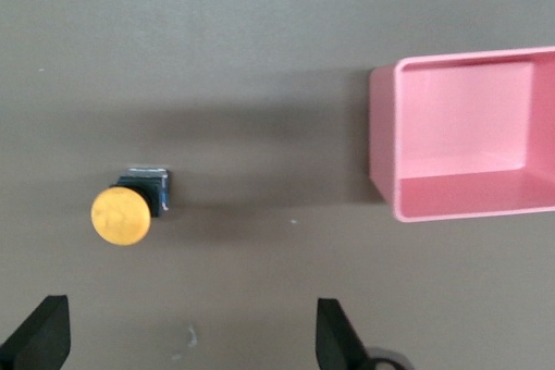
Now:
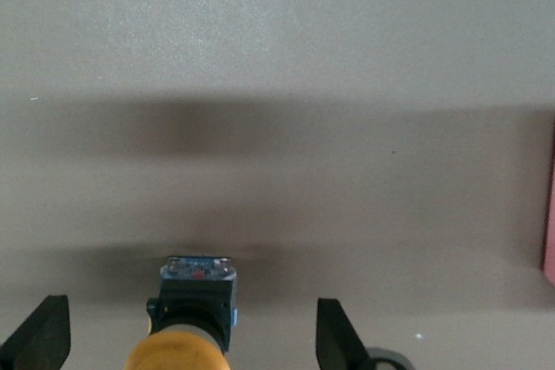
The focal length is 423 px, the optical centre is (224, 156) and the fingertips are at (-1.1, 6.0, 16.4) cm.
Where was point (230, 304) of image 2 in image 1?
[160, 188]
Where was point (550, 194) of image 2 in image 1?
[369, 126]
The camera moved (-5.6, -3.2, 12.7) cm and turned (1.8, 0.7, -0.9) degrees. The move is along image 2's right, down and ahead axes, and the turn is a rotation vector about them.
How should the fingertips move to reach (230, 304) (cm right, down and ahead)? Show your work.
In image 1: (160, 188)
Lens distortion: small
Corrected for the turn = (160, 188) rotated by (-1.8, -0.7, 0.9) degrees = (154, 200)
Shift in y = 200 - 304 = -104 px
Pixels from centre = 200 - 156 = 44 px
Depth = (focal length · move down - pixels from centre · move ahead) / shift = (423 · (-3.2) - 44 · 12.7) / (-104) = (-1353.6 - 558.8) / (-104) = -1912.4 / (-104) = 18.4 cm
Right of the camera = (x - centre x) · depth / focal length = (230 - 224) · 18.4 / 423 = 0.3 cm
Down from the camera = (y - centre y) · depth / focal length = (304 - 156) · 18.4 / 423 = 6.4 cm
From the fingertips = (right, down, depth) - fingertips = (0.3, 6.4, 18.4) - (-1.1, 6.0, 16.4) = (1.4, 0.4, 2.0) cm
Between the fingers? no
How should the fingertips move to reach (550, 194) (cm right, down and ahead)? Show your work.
In image 1: (369, 126)
Lens distortion: small
Corrected for the turn = (369, 126) rotated by (-1.8, -0.7, 0.9) degrees = (363, 142)
Shift in x = 363 - 550 = -187 px
Pixels from centre = 363 - 224 = 139 px
Depth = (focal length · move right - pixels from centre · move ahead) / shift = (423 · (-5.6) - 139 · 12.7) / (-187) = (-2368.8 - 1765.3) / (-187) = -4134.1 / (-187) = 22.1 cm
Right of the camera ≈ 17.2 cm
Down from the camera ≈ 2.0 cm
From the fingertips = (right, down, depth) - fingertips = (17.2, 2.0, 22.1) - (-1.1, 6.0, 16.4) = (18.3, -4.0, 5.7) cm
Between the fingers? no
